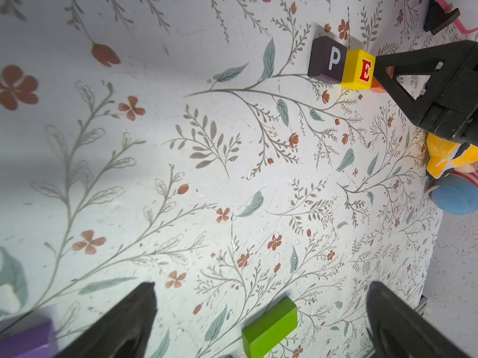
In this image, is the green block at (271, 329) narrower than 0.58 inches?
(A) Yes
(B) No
(B) No
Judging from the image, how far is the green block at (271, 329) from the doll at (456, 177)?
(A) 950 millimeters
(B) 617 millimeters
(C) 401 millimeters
(C) 401 millimeters
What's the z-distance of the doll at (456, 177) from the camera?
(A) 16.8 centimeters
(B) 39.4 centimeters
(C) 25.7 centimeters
(B) 39.4 centimeters
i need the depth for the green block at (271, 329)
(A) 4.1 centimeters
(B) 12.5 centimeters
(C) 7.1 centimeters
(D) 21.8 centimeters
(D) 21.8 centimeters
